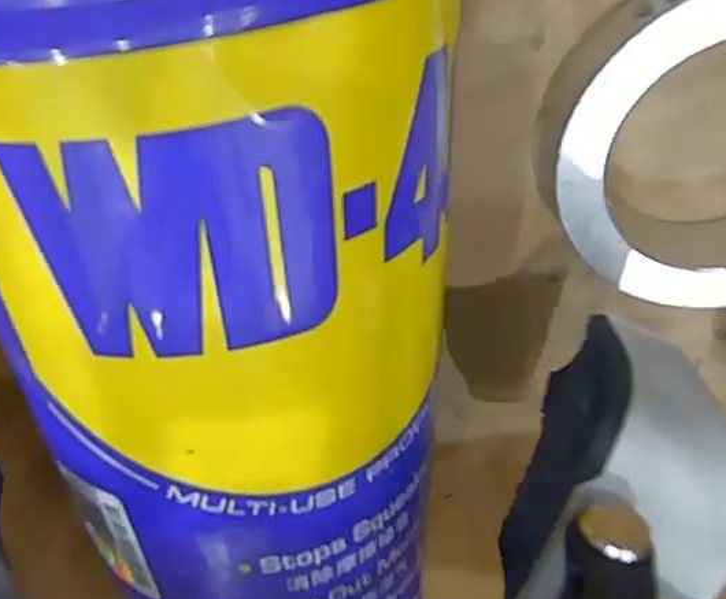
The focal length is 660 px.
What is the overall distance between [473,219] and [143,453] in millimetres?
73

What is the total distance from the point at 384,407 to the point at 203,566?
0.032 m

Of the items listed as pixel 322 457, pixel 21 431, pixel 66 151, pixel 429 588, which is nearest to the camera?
pixel 66 151

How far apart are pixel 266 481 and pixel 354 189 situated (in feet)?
0.121

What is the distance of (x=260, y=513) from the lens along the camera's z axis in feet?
0.260

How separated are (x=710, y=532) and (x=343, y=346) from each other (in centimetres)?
5.2

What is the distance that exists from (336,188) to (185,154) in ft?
0.046

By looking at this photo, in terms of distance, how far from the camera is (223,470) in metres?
0.074

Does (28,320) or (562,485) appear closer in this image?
(28,320)

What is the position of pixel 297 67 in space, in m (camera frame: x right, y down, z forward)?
(-0.006, -0.019, 0.054)

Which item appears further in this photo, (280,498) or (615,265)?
(615,265)

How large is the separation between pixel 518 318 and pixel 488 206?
25 mm

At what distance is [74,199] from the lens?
0.057 m

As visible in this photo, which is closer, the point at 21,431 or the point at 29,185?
the point at 29,185

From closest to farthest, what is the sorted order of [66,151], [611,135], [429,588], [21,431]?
[66,151] < [611,135] < [21,431] < [429,588]

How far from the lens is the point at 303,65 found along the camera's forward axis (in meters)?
0.055

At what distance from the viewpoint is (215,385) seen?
68mm

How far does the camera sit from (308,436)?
7.6 cm

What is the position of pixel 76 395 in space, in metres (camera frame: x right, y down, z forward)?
(-0.033, 0.011, 0.071)

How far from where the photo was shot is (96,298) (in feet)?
0.204

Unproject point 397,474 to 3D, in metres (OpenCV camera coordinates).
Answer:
(0.004, 0.024, 0.090)

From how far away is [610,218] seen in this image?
0.348ft

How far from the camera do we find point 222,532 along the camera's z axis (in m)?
0.080
